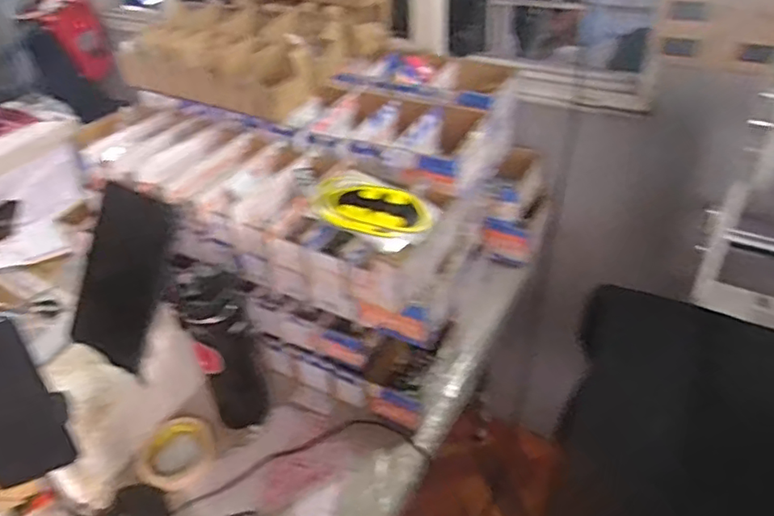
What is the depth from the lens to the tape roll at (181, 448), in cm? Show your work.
Edge pixels: (205, 420), (154, 486)
Physical span across the view ≈ 11.6 cm
Span in pixels = √((205 − 154)² + (486 − 420)²) = 83 px
Focal length ≈ 570 px
Distance from the camera = focal length × physical span ÷ span in pixels = 570 × 11.6 ÷ 83 = 79.7 cm
